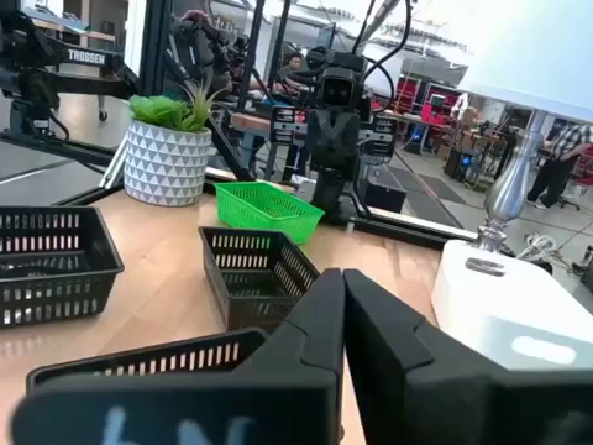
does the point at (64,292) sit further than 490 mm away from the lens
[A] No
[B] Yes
A
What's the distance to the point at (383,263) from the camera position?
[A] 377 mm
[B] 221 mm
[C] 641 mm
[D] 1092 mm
C
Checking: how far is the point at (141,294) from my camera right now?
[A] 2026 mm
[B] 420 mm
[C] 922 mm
B
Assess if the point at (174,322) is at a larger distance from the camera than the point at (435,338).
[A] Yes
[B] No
A
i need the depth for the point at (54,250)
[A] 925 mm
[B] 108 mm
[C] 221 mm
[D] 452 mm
D
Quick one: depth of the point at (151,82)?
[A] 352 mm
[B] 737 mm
B
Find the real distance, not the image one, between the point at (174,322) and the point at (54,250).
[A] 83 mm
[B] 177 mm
B
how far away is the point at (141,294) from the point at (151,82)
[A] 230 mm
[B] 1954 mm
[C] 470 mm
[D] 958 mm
C
